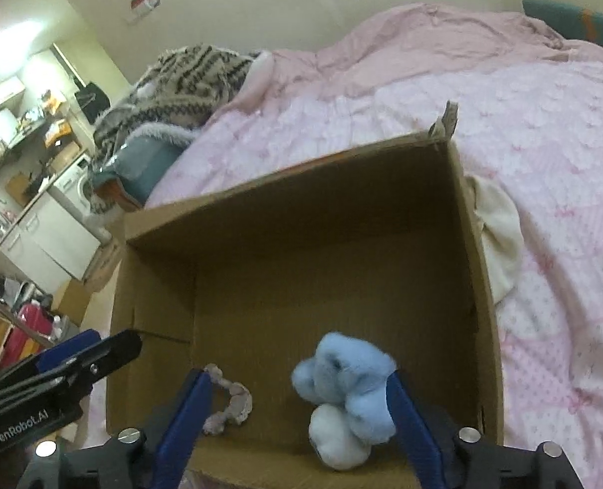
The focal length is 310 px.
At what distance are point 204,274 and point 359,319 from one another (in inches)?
7.41

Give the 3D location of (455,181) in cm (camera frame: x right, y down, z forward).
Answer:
(8.3, -3.7, 15.1)

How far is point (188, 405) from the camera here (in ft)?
0.279

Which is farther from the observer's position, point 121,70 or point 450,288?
point 121,70

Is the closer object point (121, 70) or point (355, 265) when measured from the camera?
point (355, 265)

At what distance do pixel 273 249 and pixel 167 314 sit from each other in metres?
0.129

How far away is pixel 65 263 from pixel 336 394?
9.105 ft

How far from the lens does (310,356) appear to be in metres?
0.242

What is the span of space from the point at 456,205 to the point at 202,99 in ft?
2.532

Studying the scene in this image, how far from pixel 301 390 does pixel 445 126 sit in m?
0.189

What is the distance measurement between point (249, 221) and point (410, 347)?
0.157 m

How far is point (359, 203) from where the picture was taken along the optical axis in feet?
0.707

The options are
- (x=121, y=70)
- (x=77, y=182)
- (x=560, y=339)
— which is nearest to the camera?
(x=560, y=339)

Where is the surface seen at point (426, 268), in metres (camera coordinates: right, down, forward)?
(0.098, 0.016, 0.228)

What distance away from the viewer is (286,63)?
110.8 cm

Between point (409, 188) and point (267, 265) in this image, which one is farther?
point (267, 265)

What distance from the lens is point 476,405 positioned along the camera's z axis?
0.545 ft

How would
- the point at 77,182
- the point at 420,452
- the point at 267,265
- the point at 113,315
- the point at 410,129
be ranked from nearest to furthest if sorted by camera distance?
the point at 420,452 → the point at 113,315 → the point at 267,265 → the point at 410,129 → the point at 77,182

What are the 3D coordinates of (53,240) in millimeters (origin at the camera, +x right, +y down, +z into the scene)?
(-2092, -142, 1988)

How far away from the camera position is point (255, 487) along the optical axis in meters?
0.122

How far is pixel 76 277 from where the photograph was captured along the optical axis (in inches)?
83.59

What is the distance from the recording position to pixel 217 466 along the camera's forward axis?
0.495 feet

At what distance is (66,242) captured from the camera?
6.955ft
